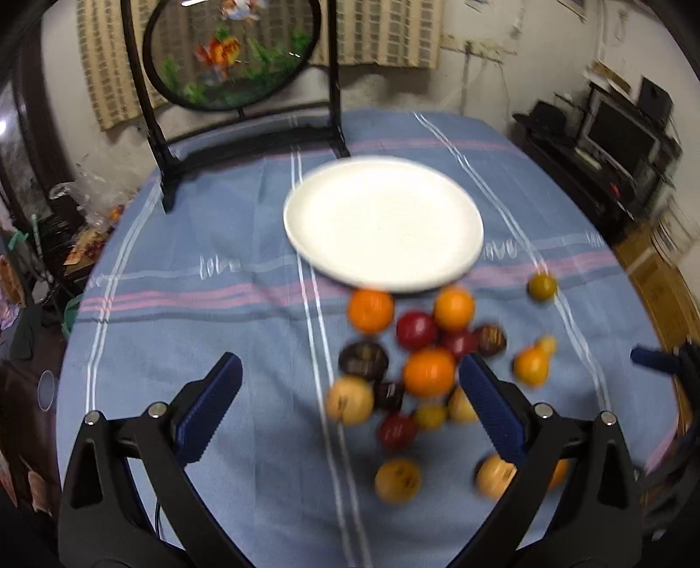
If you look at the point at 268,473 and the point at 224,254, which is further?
the point at 224,254

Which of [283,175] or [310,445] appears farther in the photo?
[283,175]

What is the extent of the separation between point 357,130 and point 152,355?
1.852 feet

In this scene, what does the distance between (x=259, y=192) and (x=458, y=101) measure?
3.568 ft

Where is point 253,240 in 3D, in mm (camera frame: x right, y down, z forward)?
(-128, -49, 341)

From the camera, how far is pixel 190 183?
0.45m

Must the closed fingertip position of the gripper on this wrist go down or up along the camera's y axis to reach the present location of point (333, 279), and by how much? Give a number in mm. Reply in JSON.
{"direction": "up", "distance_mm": 32}

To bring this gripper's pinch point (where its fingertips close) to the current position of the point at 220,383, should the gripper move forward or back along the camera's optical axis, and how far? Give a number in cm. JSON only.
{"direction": "back", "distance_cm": 4.4}

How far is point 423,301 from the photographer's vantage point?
0.940 feet

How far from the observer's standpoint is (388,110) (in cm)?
59.4

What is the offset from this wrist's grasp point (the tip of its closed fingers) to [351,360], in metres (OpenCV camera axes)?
(0.001, 0.037, 0.092)

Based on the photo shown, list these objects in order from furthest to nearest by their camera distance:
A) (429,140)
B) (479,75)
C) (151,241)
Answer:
(479,75), (429,140), (151,241)

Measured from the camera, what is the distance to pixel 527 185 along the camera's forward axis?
41.4 centimetres

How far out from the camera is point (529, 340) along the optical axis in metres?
0.25

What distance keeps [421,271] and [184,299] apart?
28.6cm

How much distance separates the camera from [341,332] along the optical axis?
0.872ft

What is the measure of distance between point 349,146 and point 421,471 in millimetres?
534

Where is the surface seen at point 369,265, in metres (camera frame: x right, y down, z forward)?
(0.023, -0.013, 0.309)

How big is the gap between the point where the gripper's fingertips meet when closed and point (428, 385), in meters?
0.11

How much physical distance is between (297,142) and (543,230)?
46.2 centimetres

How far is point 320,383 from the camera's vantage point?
23.5 cm

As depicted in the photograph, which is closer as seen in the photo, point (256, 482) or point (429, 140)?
point (256, 482)

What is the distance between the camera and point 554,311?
0.883ft

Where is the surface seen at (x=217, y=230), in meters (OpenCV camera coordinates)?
(-0.193, -0.067, 0.354)

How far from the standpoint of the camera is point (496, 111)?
1.02 meters

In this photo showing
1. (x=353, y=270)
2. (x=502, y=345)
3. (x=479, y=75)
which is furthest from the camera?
(x=479, y=75)

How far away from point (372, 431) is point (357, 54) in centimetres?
110.2
